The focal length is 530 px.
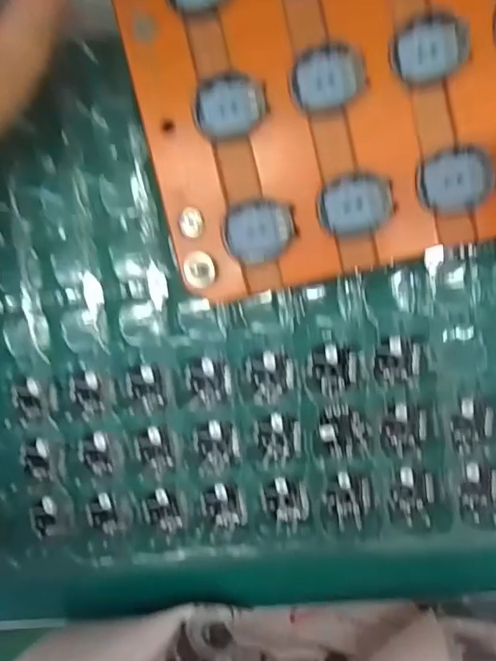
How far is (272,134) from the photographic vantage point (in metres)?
0.218

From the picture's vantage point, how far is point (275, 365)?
26.4 centimetres

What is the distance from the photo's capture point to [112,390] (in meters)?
0.272

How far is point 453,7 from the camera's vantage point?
204 mm

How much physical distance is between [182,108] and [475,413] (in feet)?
0.639

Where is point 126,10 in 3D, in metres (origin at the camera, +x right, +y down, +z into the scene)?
(-0.050, -0.132, 0.217)

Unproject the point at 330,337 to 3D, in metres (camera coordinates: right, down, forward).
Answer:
(0.041, 0.003, 0.260)

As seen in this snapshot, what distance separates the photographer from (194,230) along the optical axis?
225mm

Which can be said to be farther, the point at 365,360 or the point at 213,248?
the point at 365,360

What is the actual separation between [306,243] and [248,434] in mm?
104

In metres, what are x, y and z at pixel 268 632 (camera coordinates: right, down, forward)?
(0.011, 0.159, 0.277)

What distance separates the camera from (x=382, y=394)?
0.261 m

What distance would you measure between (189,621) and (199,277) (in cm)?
16.4

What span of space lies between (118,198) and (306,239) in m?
0.115

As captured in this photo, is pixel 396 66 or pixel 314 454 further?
pixel 314 454

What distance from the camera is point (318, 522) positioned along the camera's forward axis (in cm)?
26.8

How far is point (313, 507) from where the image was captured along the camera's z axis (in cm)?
26.6

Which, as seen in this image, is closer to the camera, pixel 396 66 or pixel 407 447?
pixel 396 66

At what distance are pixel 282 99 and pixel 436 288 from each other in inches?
4.49

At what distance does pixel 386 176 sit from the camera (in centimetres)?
21.4
